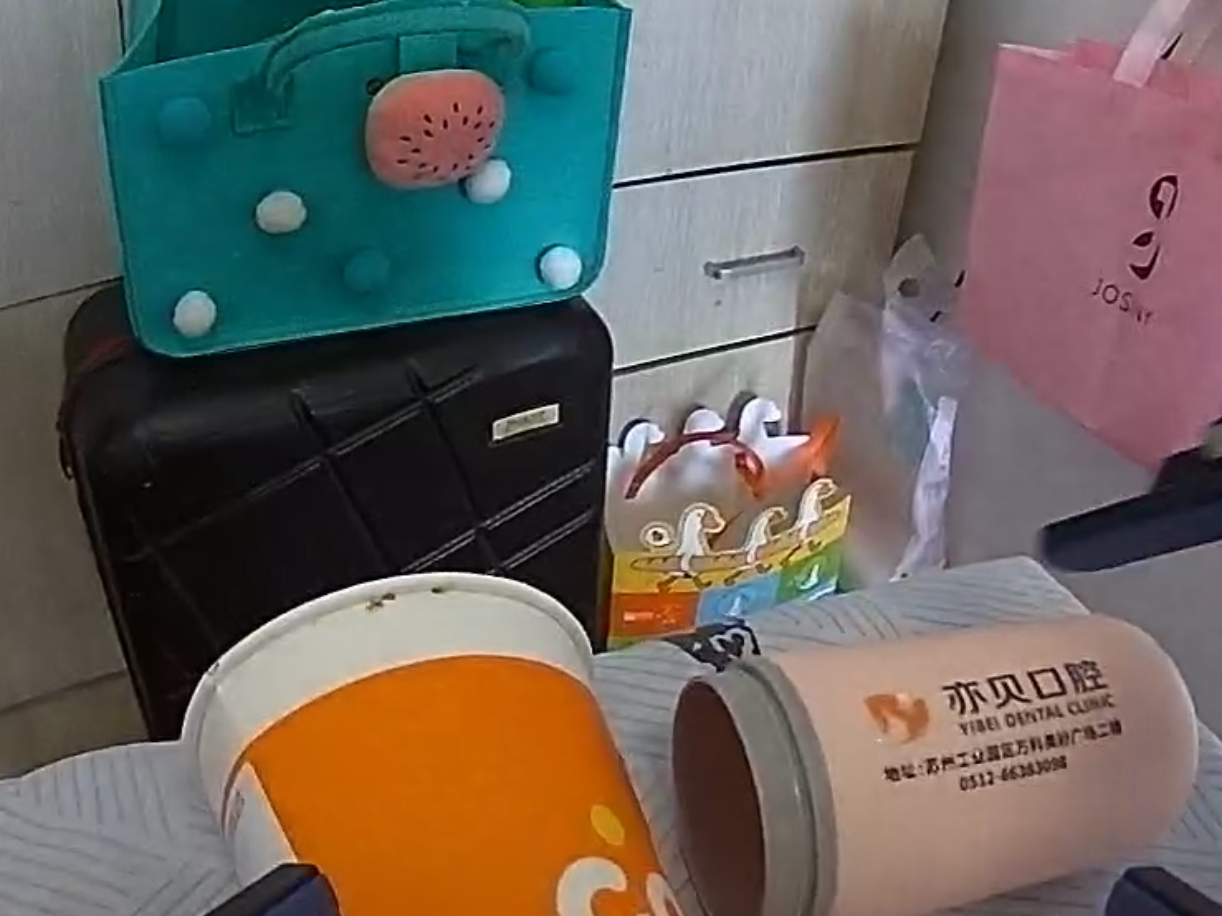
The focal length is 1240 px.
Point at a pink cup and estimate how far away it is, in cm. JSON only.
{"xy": [946, 777], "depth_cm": 24.5}
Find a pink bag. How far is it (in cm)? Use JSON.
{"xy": [1161, 265], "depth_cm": 87.1}
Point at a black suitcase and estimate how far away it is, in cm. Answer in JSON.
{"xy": [351, 496], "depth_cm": 71.8}
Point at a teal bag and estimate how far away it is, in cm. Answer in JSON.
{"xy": [367, 149], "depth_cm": 59.1}
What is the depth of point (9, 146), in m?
0.646
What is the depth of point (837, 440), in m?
1.098
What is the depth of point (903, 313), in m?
1.052
